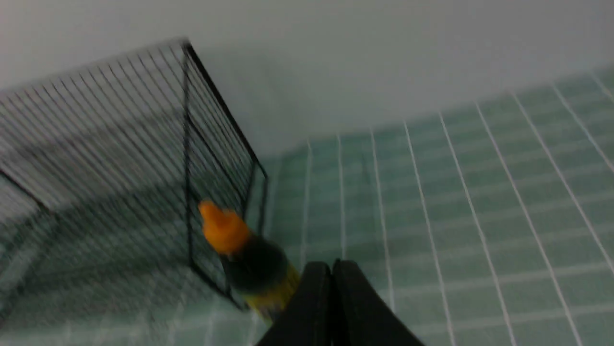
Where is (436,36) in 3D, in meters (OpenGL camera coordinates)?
(0.157, 0.170, -0.529)

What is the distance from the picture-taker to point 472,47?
21.32 inches

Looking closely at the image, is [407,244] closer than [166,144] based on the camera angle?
Yes

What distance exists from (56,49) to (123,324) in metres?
0.341

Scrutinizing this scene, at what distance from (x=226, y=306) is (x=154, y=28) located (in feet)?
1.093

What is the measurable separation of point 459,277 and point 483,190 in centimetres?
11.8

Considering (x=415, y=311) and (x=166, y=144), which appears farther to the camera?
(x=166, y=144)

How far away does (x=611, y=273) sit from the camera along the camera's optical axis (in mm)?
387

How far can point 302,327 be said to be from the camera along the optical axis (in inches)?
3.16

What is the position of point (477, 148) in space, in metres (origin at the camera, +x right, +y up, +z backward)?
(0.208, 0.035, -0.532)

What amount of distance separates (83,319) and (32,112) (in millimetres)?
290

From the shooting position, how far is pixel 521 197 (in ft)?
1.530

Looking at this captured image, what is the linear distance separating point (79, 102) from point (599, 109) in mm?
654

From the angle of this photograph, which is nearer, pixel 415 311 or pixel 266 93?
pixel 415 311

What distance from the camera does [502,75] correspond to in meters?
0.569

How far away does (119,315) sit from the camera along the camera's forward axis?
1.702 ft

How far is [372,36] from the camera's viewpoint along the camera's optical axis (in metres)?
0.525

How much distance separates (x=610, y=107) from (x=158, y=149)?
0.590 m

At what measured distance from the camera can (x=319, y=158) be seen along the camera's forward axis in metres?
0.607

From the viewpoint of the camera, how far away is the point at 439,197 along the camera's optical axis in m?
0.495

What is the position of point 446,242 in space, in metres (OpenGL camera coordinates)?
(0.144, -0.068, -0.449)
